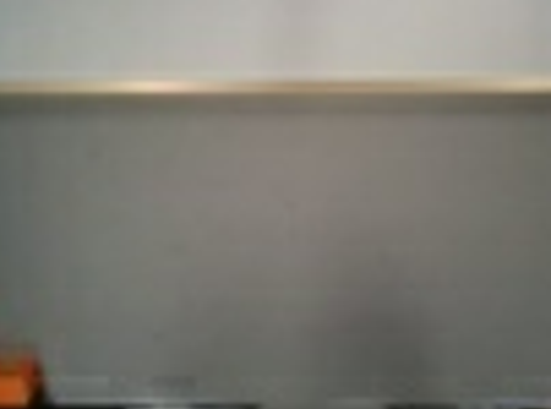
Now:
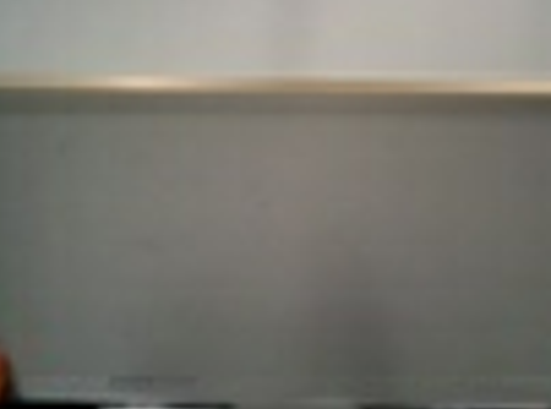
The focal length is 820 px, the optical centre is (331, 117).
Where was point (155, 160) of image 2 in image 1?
[184, 164]
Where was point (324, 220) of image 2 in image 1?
[353, 221]
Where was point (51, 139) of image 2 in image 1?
[81, 144]
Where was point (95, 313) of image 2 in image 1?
[126, 317]
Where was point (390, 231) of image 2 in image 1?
[419, 231]
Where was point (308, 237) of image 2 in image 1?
[337, 237]
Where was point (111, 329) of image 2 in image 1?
[142, 333]
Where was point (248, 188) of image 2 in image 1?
[277, 189]
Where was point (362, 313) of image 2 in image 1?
[392, 313]
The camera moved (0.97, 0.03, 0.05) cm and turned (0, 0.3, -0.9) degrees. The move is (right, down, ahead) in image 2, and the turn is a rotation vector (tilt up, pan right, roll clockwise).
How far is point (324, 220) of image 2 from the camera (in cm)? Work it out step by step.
In image 1: (353, 221)
Lens distortion: small
Without the rotation = (353, 221) rotated by (0, -0.3, 0.9) degrees = (347, 221)
Shift in x = 347 − 324 = 23 px
Pixels from centre = 347 − 331 = 16 px
Depth = (focal length × move right − pixels from centre × move ahead) / shift = (820 × 0.97 − 16 × 0.05) / 23 = (795.4 − 0.8) / 23 = 794.6 / 23 = 34.5 cm
